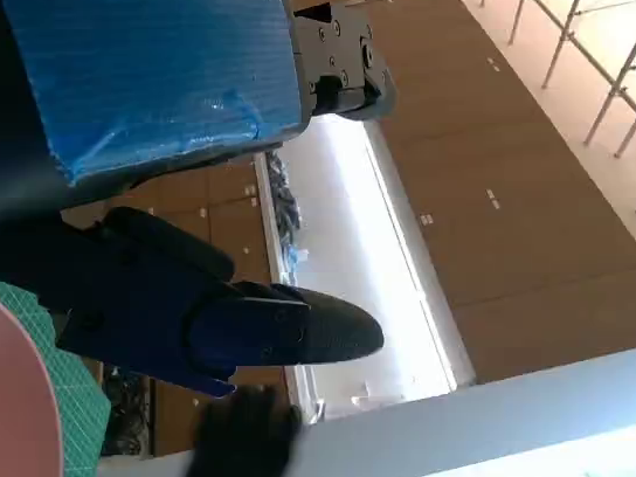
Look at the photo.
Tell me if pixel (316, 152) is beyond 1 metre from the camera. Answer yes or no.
Yes.
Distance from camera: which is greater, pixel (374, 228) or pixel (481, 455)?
Pixel (374, 228).
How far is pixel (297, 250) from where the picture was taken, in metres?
2.46 metres.
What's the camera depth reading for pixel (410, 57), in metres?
2.80 metres.
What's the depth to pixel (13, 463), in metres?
0.30 metres.
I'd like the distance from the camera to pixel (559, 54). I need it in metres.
3.17 metres.
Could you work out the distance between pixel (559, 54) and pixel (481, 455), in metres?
3.14 metres.
